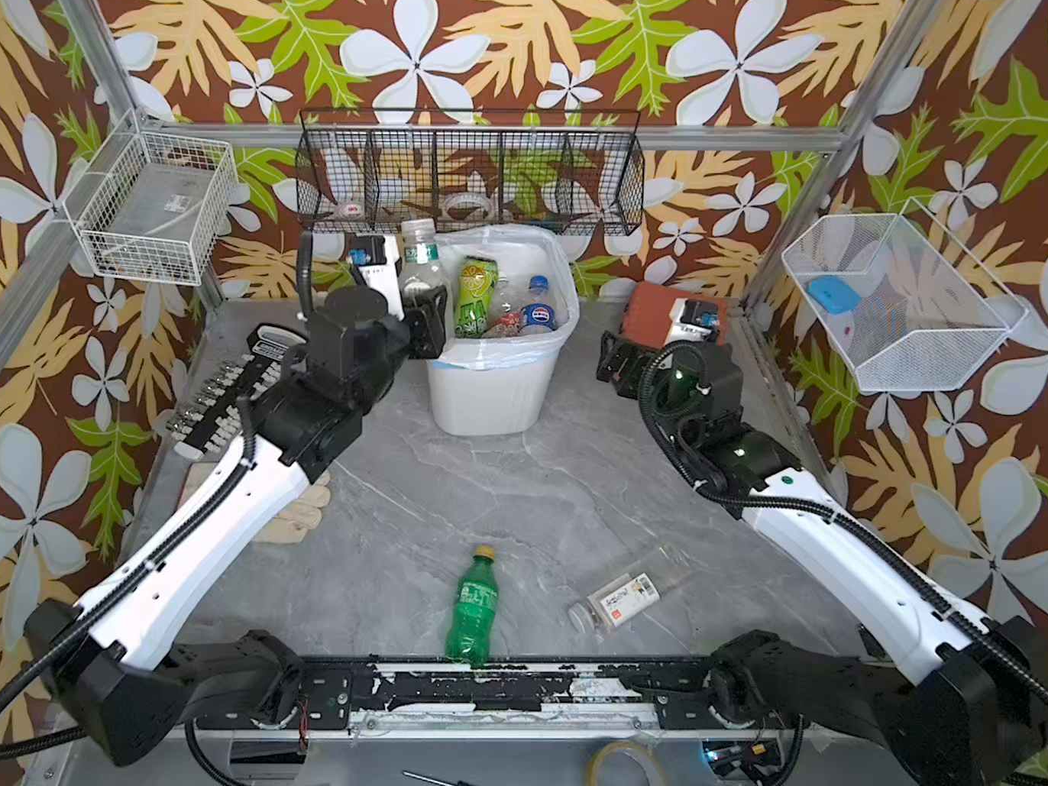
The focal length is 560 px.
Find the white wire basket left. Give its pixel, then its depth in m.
(151, 207), 0.863 m
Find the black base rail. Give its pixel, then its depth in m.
(736, 691), 0.662 m
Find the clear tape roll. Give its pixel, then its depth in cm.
(460, 205), 99.8 cm
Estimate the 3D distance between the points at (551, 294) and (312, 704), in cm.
68.6
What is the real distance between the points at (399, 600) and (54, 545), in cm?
47.6
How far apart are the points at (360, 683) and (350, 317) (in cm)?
56.4
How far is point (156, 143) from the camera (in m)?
0.922
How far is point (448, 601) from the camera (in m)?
0.836
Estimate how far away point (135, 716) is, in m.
0.407
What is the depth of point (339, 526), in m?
0.924
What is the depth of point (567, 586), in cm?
85.6
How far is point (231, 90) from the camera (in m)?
0.902
